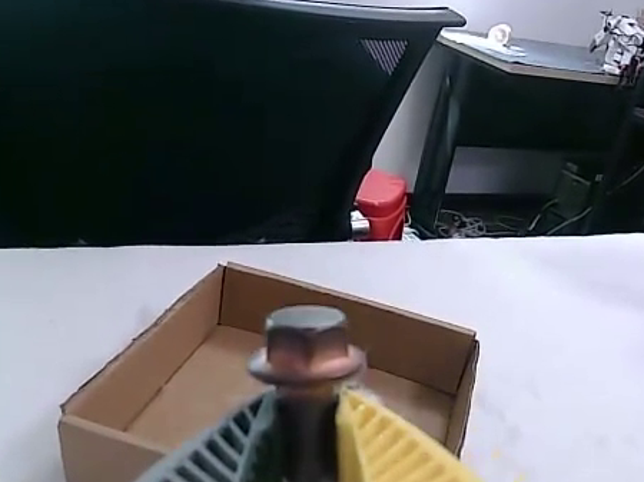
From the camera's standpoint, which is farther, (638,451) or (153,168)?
(153,168)

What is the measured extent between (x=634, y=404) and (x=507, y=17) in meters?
2.08

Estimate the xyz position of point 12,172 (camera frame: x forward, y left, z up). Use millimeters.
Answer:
(601, 282, 62)

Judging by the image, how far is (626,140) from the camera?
201.2 centimetres

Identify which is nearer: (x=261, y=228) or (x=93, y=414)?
(x=93, y=414)

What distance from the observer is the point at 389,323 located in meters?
0.36

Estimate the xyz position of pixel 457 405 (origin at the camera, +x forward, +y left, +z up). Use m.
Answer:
(0.343, -0.073, -0.089)

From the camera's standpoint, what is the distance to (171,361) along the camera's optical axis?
0.33 meters

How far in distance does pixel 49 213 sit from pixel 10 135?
8.6 cm

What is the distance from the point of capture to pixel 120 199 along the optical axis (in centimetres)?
64.2

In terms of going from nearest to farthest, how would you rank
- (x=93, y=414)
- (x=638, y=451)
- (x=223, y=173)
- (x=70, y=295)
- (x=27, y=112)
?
(x=93, y=414)
(x=638, y=451)
(x=70, y=295)
(x=27, y=112)
(x=223, y=173)

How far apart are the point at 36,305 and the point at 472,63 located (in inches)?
73.39

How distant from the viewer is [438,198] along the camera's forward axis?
213.0 cm

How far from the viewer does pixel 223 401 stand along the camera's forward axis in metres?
0.33

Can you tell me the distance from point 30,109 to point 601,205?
1.94 metres

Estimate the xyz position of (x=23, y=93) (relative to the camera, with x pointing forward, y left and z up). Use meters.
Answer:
(0.551, 0.248, 0.122)

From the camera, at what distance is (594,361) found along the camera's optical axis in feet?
1.40

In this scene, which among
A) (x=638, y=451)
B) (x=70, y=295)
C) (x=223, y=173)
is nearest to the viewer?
(x=638, y=451)

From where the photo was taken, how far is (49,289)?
1.353 feet

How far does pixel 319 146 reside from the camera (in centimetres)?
69.5

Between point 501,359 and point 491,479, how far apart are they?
0.11 metres

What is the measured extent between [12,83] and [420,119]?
1.80 meters

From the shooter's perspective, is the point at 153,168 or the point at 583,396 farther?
the point at 153,168
